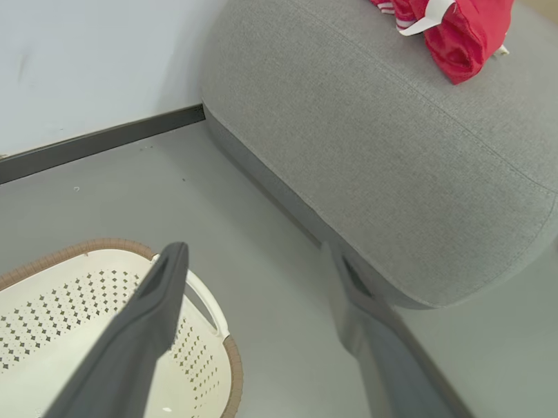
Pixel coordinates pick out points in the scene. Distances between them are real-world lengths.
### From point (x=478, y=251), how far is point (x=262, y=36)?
approximately 38.9cm

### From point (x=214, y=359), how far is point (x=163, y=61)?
approximately 47.3cm

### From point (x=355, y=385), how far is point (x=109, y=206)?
approximately 46.4cm

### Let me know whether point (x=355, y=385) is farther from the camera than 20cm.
yes

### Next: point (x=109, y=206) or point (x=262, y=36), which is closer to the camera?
point (x=262, y=36)

